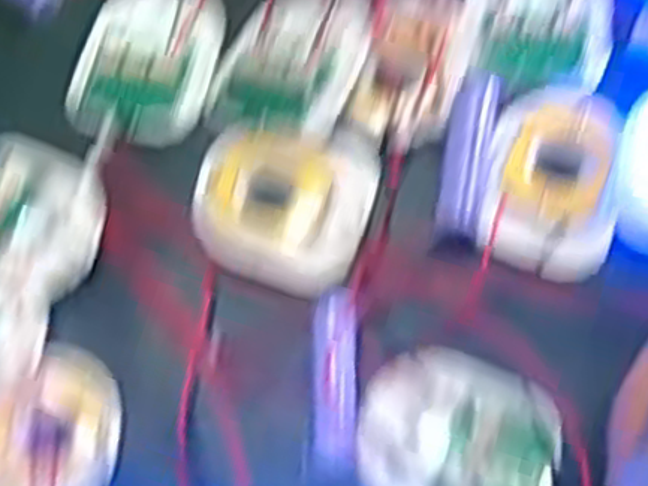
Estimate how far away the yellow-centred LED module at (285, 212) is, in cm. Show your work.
Endpoints: (191, 206), (374, 206)
Actual size: about 6.0 cm
Size in pixels = 374 - 191 = 183 px
Focal length: about 1030 px
Distance from the camera = focal length * actual size / size in pixels = 1030 * 6.0 / 183 = 33.8 cm
